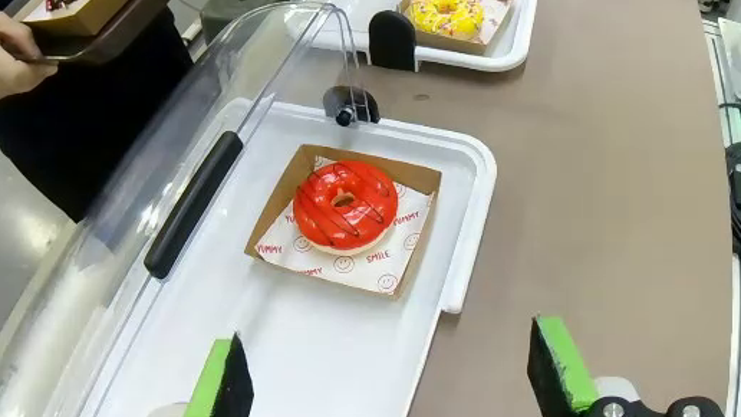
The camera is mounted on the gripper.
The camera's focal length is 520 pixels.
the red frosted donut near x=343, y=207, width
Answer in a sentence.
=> Side to side, the width of the red frosted donut near x=343, y=207 is about 9.2 cm.
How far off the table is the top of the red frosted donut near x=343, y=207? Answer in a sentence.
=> Measured up from the table, the highest point of the red frosted donut near x=343, y=207 is at 4.4 cm.
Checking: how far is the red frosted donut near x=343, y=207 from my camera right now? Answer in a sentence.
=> The depth of the red frosted donut near x=343, y=207 is 44.5 cm.
